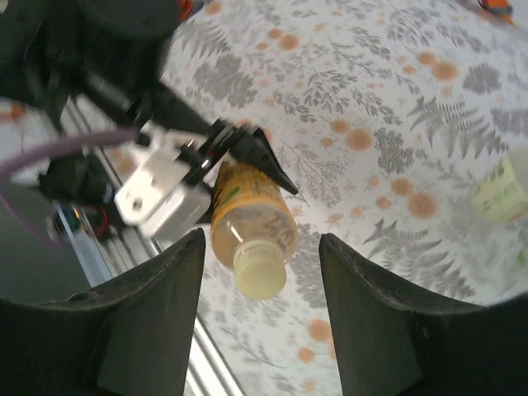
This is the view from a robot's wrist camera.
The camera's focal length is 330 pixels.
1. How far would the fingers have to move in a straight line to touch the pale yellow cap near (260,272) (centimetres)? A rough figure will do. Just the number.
4
